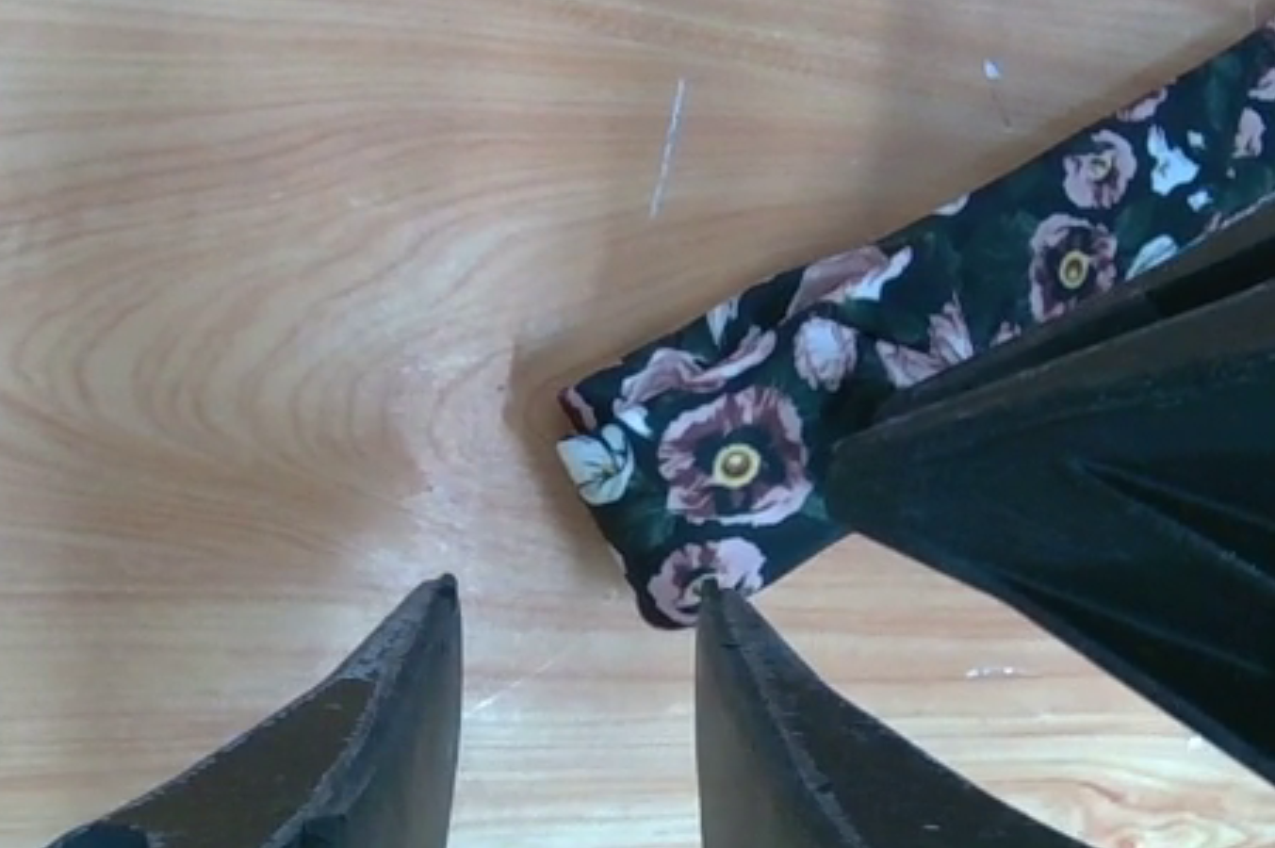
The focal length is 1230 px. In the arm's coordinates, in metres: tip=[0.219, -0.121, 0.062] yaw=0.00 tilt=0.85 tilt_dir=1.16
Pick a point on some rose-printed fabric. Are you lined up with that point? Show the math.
Rose-printed fabric: pixel (722, 408)
Spot straight below the gripper: (439, 536)
Gap right in the image ≈ 0.043 m
Gap up in the image ≈ 0.021 m
Image right, in the arm's axes = (cos(yaw), sin(yaw)) = (cos(0.00), sin(0.00)) = (1.000, 0.000)
Image up, in the arm's axes = (-sin(yaw), cos(yaw)) = (0.000, 1.000)
Move = gap right * image right + gap up * image up = 0.043 * (1.000, 0.000) + 0.021 * (0.000, 1.000) = (0.043, 0.021) m
Target = tip + move = (0.219, -0.121) + (0.043, 0.021) = (0.262, -0.100) m
Length of the move = sqrt(0.043^2 + 0.021^2) = 0.048 m
Lined up (within 0.02 m)? 0.048 >= 0.02, so no
